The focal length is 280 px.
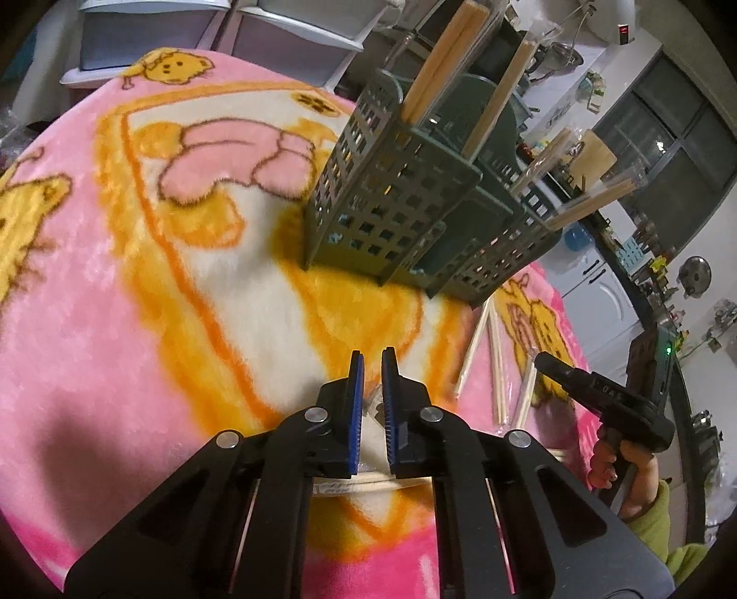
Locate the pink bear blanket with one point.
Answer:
(92, 323)

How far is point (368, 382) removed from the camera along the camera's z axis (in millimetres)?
156

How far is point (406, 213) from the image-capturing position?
16.3 centimetres

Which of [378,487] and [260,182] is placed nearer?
[378,487]

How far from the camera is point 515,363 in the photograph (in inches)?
10.00

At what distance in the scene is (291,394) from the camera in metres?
0.129

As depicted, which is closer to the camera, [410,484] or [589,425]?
[410,484]

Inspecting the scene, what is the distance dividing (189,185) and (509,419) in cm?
30.9

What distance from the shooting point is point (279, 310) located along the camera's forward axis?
0.500 feet

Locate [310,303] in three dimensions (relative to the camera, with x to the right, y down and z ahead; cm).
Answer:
(-3.4, 0.6, 16.6)

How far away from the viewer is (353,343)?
16.7 cm

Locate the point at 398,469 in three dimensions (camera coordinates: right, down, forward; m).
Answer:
(0.008, 0.047, 0.065)

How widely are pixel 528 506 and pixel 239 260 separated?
173 millimetres

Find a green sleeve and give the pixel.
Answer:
(652,525)

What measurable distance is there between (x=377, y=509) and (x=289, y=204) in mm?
212

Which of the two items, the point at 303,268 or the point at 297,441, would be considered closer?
the point at 297,441

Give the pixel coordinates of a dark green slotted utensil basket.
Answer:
(405, 221)

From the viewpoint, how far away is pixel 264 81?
0.356m

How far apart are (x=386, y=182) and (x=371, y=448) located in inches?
5.51

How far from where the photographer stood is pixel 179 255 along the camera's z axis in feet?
0.439

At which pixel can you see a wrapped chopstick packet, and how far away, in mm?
(364, 484), 118 mm
